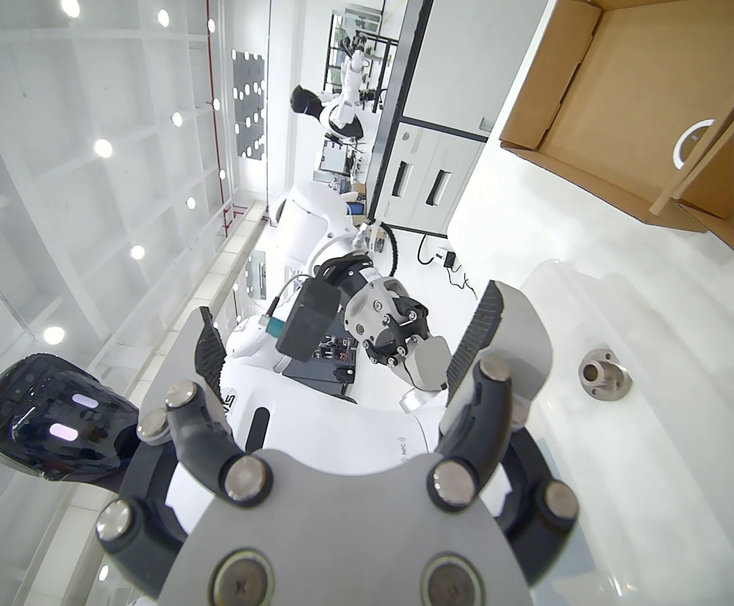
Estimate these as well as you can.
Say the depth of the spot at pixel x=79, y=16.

About 2.78 meters.

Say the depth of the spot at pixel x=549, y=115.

About 0.41 meters.

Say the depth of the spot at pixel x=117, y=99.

About 3.68 meters.

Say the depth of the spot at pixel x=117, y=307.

About 4.50 meters.

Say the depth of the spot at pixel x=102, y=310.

About 4.21 meters.

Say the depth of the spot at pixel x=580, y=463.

About 0.29 meters.

